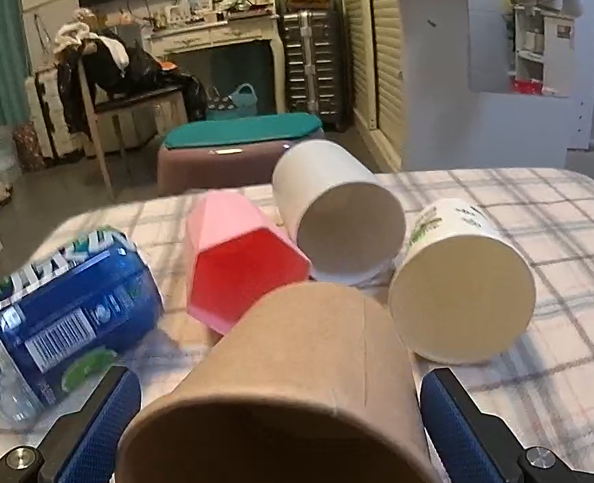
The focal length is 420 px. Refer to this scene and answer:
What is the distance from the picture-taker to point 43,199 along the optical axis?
6.497ft

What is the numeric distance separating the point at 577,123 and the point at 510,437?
5.142 ft

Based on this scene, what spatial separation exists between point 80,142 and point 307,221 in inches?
107.36

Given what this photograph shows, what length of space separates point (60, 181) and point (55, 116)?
501mm

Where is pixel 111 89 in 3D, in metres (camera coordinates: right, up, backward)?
(-0.804, 0.674, -1.624)

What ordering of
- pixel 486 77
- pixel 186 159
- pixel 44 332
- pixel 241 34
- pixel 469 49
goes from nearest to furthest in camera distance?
1. pixel 44 332
2. pixel 186 159
3. pixel 469 49
4. pixel 486 77
5. pixel 241 34

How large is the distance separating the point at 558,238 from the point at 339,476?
0.878 feet

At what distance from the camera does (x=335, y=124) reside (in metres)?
2.370

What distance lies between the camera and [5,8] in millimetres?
2272

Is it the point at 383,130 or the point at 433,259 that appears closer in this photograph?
the point at 433,259

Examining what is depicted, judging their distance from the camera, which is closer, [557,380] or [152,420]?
[152,420]

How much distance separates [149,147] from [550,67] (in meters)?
2.231

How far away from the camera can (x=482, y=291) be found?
0.179 meters

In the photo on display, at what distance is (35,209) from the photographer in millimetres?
1874

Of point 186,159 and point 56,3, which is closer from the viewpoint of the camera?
point 186,159

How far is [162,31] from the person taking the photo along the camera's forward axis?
82.08 inches

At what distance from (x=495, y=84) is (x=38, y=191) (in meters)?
2.367

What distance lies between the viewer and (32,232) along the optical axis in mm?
1628

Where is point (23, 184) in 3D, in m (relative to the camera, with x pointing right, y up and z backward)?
(-1.760, 0.388, -2.280)

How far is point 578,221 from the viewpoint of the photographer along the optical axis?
1.019 feet

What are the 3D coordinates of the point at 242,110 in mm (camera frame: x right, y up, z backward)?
(-261, 638, -1965)

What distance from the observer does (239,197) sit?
276 mm

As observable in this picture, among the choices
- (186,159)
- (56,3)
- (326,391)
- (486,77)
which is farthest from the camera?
(56,3)
